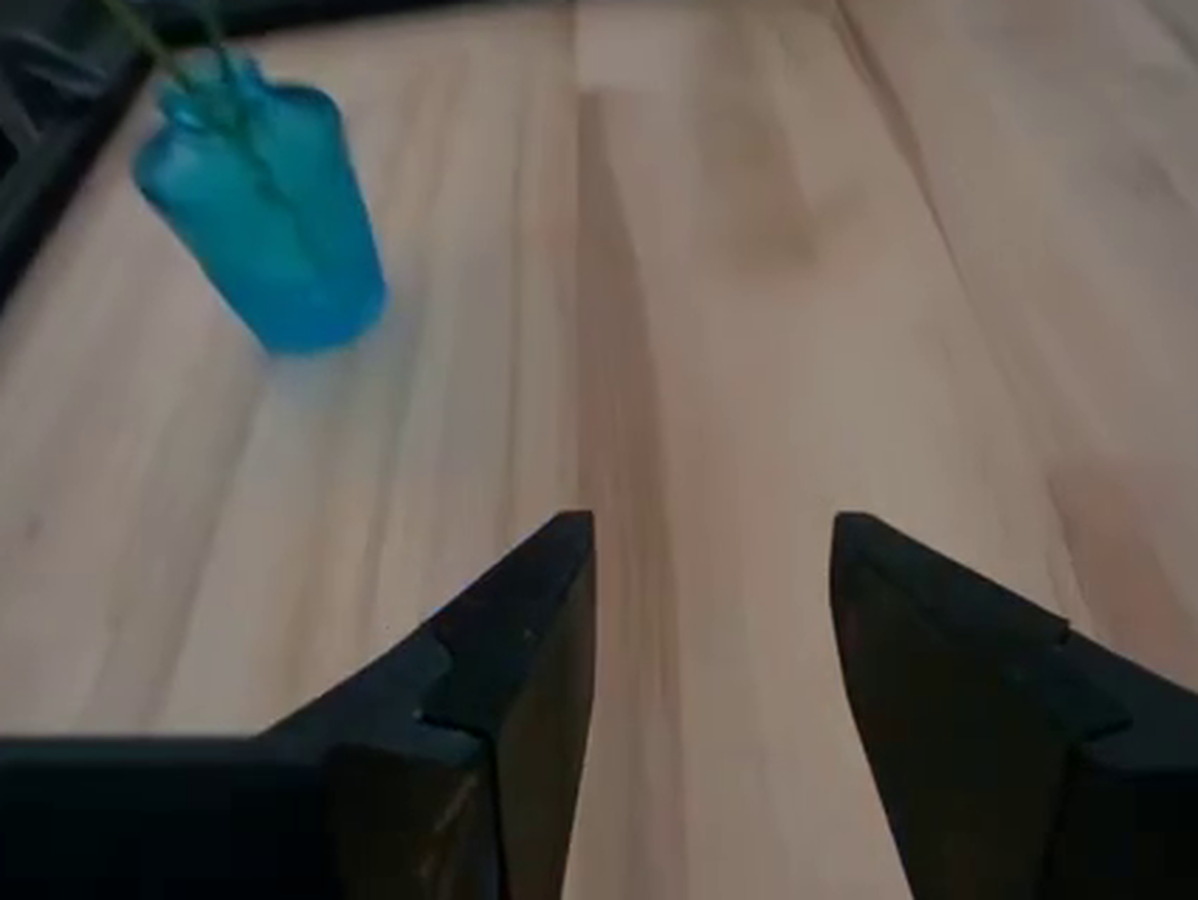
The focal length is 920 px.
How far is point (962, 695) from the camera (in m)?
0.073
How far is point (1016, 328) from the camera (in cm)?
30.5
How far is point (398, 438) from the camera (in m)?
0.306
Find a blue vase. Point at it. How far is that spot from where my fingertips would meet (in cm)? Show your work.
Where the fingertips would meet: at (727, 560), depth ~ 11.0 cm
Blue vase: at (246, 170), depth ~ 28.9 cm
Forward = object depth - fingertip depth = 28.9 - 11.0 = 17.9 cm
Right of the fingertips ~ -13.6 cm
Down from the fingertips ~ -9.2 cm
Total distance = sqrt(forward**2 + right**2 + down**2) = sqrt(17.9**2 + (-13.6)**2 + (-9.2)**2) = 24.3 cm
